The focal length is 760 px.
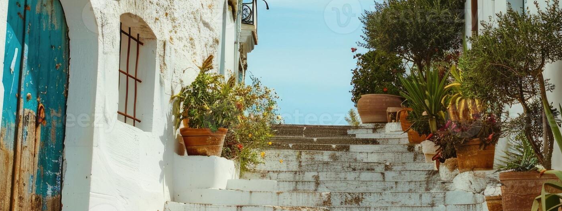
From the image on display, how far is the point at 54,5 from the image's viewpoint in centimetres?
559

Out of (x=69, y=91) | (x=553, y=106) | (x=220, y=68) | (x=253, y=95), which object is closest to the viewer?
(x=69, y=91)

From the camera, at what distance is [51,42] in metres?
5.54

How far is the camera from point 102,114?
5737 mm

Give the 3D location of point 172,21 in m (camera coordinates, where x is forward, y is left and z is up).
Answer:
(7.16, 1.01, 0.78)

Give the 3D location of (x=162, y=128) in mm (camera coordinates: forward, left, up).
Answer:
(6864, 1062, -205)

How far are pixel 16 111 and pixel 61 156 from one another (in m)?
0.60

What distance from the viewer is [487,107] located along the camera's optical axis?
6.98 m

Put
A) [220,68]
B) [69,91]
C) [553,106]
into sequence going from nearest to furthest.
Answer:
[69,91]
[553,106]
[220,68]

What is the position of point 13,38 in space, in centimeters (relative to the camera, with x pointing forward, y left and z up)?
(506, 175, 44)

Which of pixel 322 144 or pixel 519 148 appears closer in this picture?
pixel 519 148

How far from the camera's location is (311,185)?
773 centimetres

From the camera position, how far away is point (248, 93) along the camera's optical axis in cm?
802

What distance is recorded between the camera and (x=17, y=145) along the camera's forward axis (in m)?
5.06

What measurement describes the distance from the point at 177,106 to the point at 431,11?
524cm

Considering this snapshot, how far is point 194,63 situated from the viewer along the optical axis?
309 inches

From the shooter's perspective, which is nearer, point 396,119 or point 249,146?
point 249,146

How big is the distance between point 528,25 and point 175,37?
3230mm

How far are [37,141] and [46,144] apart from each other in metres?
0.10

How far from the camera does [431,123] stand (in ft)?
28.8

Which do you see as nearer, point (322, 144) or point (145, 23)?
point (145, 23)

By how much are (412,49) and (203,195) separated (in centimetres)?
528

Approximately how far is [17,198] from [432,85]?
17.3ft
